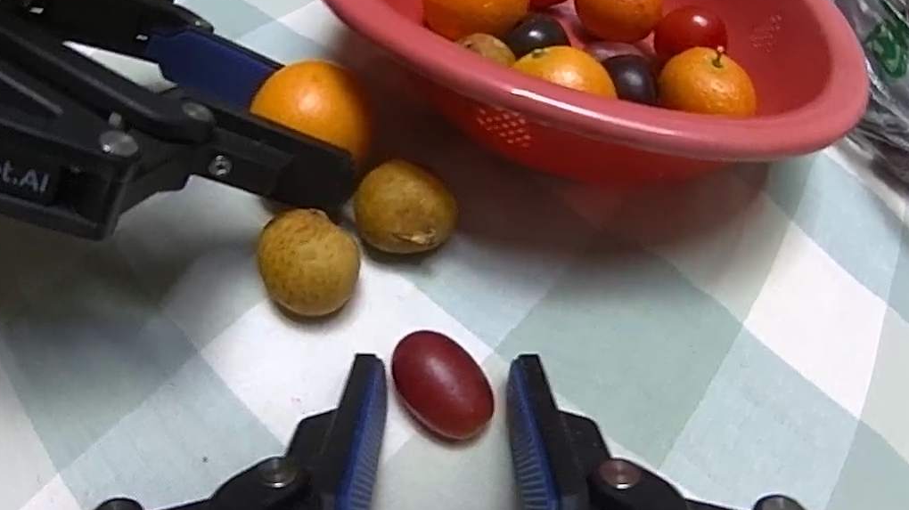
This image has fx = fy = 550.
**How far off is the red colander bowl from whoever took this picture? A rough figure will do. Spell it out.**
eleven centimetres

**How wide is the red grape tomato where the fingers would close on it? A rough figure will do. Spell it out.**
two centimetres

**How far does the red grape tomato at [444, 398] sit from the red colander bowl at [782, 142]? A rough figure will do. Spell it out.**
ten centimetres

